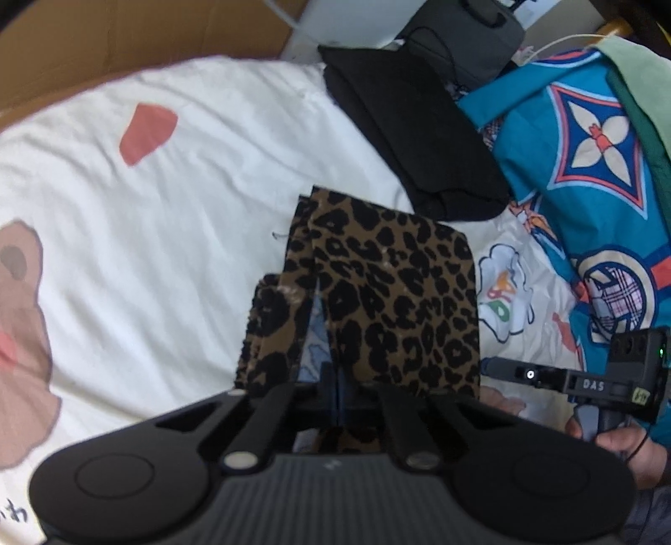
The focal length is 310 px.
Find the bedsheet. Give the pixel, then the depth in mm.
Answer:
(189, 252), 184 mm

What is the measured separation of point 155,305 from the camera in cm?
16.4

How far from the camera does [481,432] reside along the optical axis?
0.213 feet

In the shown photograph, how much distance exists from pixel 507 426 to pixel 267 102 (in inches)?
12.38

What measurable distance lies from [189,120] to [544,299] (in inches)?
19.17

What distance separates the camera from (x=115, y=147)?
176 millimetres

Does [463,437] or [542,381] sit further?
[542,381]

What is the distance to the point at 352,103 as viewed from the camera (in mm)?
288

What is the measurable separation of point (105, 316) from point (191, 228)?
81mm

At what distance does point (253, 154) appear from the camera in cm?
23.0

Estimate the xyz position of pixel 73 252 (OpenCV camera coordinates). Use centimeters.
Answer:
(-16.9, -2.9, 14.5)

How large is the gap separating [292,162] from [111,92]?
19.5 cm

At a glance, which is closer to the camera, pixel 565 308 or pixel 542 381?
pixel 542 381

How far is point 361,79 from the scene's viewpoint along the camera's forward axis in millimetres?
301

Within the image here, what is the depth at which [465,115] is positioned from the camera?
1.342 ft

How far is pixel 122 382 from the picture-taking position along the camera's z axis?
0.142 metres

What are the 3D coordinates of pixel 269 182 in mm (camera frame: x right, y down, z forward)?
(-51, -90, 229)

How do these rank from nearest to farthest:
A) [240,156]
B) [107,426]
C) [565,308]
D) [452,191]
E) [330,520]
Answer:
1. [330,520]
2. [107,426]
3. [240,156]
4. [452,191]
5. [565,308]

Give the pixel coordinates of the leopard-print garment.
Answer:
(394,302)
